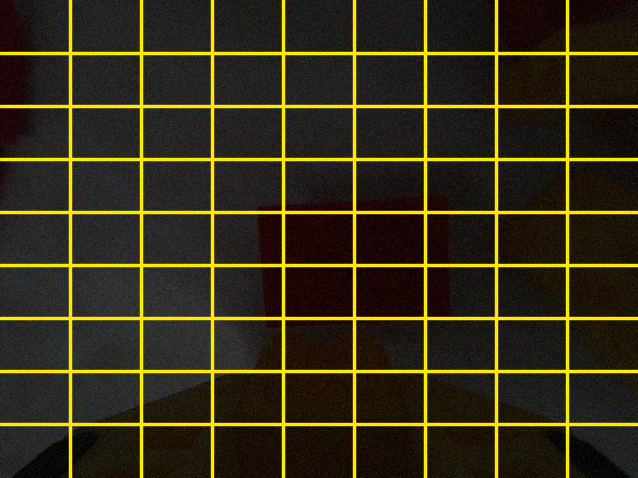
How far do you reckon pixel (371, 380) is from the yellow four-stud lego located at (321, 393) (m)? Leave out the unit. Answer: 0.011
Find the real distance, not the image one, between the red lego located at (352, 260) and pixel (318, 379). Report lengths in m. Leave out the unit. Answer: 0.032
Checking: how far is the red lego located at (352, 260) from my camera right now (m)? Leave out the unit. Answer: 0.102
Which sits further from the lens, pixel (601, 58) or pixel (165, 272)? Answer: pixel (165, 272)
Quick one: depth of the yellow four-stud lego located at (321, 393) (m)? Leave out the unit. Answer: 0.078
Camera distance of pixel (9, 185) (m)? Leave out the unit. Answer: 0.125
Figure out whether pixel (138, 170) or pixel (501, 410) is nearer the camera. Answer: pixel (501, 410)
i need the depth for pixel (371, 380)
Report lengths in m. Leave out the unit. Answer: 0.081
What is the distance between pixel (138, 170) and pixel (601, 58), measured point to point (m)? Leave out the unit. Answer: 0.125
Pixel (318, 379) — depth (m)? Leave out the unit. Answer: 0.083
